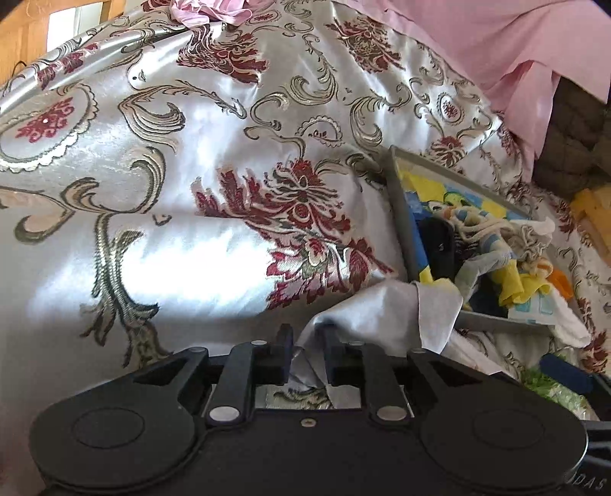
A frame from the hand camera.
From where the camera sits, does the spot at pixel (502, 277) lie nearer than the spot at pixel (131, 119)? Answer: No.
how far away is the spot at pixel (206, 112) from the camera in this shot
Use a full sentence. Answer: The spot at pixel (206, 112) has a depth from the camera of 20 centimetres.
What's the range from the camera to the spot at pixel (498, 77)? Use a full sentence. Answer: The range from the camera to the spot at pixel (498, 77) is 56 centimetres.
For the spot at pixel (548, 331) and the spot at pixel (365, 334), whose distance to the camera is larger? Use a full sentence. Answer: Of the spot at pixel (548, 331) and the spot at pixel (365, 334), the one farther from the camera is the spot at pixel (548, 331).
depth from camera for the spot at pixel (273, 346)
Use a full sentence. Answer: The distance from the camera to the spot at pixel (273, 346) is 10 centimetres.
Straight-line distance, the spot at pixel (365, 334) to the spot at pixel (273, 346)? Use a full sentence. Answer: A straight line from the spot at pixel (365, 334) to the spot at pixel (273, 346) would be 7 centimetres long.
